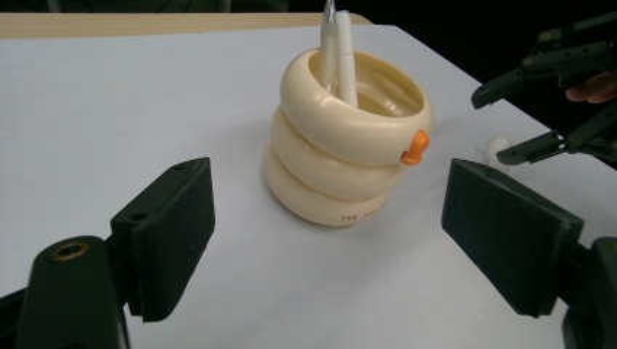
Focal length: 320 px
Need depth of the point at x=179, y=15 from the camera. The depth is 44.4 cm.
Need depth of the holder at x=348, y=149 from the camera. The depth is 17.7 cm.
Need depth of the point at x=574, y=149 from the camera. The depth is 22.4 cm.
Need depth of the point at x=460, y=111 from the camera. The depth is 42.8 cm.
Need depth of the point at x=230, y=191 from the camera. The depth is 23.5 cm.
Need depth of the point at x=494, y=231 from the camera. The depth is 8.4 cm.
